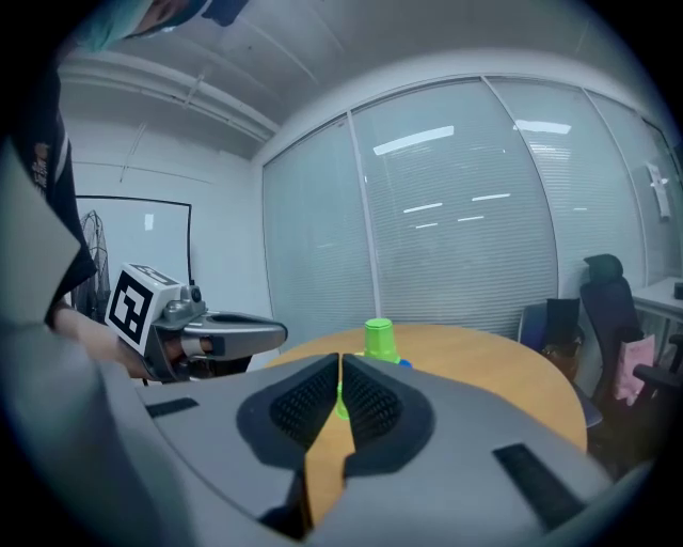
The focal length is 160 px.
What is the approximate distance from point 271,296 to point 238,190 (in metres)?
1.173

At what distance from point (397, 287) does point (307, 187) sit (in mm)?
1043

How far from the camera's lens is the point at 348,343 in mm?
731

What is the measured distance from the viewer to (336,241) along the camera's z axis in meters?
1.112

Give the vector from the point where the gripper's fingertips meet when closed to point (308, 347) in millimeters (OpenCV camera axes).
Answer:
(-159, 297, 609)

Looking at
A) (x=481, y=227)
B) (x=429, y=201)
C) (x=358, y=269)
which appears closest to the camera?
(x=481, y=227)

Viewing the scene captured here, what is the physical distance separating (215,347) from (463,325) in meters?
1.033

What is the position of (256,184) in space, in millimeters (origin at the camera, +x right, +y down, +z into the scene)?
(-968, -993, 1524)

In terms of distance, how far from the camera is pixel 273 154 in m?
1.384

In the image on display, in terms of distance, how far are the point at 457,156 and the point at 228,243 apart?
185.8cm

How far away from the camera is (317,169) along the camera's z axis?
116.3 centimetres

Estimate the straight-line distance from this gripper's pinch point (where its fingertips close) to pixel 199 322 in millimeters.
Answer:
137

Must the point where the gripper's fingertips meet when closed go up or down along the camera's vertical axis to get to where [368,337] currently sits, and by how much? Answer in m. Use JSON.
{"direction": "down", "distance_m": 0.060}

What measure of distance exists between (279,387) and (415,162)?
115.4 cm

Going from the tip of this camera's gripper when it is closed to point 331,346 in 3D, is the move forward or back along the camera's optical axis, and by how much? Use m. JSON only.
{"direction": "forward", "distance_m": 0.603}

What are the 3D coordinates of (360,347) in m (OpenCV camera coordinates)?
(0.071, 0.325, 0.671)

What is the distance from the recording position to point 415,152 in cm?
81.3

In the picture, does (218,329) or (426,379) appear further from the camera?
(218,329)

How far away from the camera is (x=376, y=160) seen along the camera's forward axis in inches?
36.95

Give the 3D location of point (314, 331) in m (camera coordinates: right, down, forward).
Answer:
(-0.242, 0.470, 1.256)

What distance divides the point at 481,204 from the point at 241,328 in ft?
3.556

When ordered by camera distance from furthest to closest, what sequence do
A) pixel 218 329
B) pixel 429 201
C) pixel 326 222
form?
pixel 326 222 → pixel 429 201 → pixel 218 329

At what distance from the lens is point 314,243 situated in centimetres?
120.6

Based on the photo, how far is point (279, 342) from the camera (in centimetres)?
14.5

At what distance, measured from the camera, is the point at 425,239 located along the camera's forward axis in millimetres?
845

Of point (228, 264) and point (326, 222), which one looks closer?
point (326, 222)

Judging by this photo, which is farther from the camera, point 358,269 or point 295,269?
point 295,269
